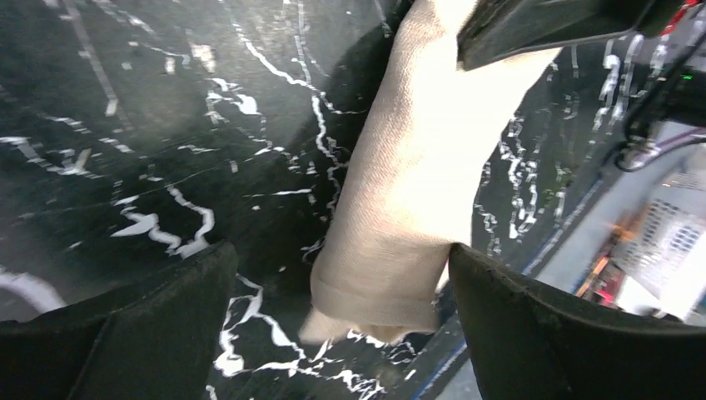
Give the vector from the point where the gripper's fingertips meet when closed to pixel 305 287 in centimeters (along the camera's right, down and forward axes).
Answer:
(-2.0, 2.7, 4.5)

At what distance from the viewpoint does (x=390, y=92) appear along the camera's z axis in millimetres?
143

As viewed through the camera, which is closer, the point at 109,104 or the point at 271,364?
the point at 109,104

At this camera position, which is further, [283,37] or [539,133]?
[539,133]

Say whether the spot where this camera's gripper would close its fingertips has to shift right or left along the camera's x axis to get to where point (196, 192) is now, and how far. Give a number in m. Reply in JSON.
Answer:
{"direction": "left", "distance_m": 0.053}

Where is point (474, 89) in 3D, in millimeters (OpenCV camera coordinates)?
(61, -55, 172)

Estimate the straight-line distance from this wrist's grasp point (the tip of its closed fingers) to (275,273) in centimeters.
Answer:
4.5

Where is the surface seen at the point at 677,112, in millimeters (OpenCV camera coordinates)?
(400, -109, 430)

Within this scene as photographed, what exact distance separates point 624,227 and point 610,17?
64.0 centimetres

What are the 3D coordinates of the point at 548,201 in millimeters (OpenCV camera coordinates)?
(205, -2, 363)

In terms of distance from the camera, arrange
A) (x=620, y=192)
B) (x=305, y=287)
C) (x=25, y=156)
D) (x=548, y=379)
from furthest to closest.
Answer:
(x=620, y=192) > (x=305, y=287) > (x=25, y=156) > (x=548, y=379)

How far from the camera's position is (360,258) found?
0.145 m

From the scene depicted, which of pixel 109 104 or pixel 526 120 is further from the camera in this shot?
pixel 526 120

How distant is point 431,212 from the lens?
0.147 metres

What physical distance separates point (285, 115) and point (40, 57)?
0.244ft

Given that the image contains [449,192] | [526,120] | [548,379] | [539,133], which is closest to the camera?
[548,379]

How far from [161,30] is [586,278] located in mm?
768

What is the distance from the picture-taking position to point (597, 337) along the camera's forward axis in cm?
6.1

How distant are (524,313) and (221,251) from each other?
10.1cm

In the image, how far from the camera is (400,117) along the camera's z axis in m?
0.140

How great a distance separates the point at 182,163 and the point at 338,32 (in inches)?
3.04

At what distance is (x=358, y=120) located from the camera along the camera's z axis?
166 millimetres

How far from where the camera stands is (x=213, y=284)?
0.405 ft

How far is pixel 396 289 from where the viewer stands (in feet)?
0.493

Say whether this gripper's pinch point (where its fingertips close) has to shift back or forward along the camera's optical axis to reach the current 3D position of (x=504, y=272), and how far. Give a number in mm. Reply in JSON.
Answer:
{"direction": "back", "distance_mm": 45}

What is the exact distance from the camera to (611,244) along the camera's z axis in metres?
0.665
